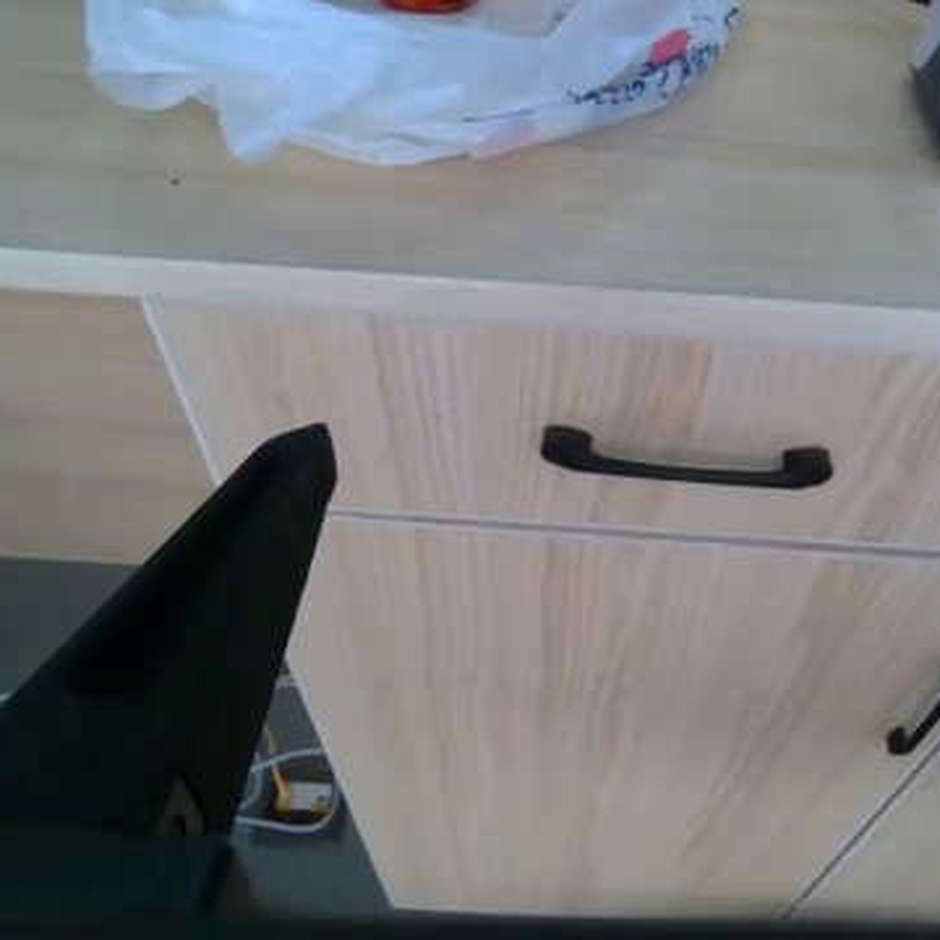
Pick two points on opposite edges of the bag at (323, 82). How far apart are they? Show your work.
Real size ≈ 26.2 cm
Edge pixels: (95, 82), (690, 82)
Size in the image = 690 - 95 = 595 px
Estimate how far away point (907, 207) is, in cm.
38.7
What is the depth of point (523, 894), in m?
0.943
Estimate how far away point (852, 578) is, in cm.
47.8
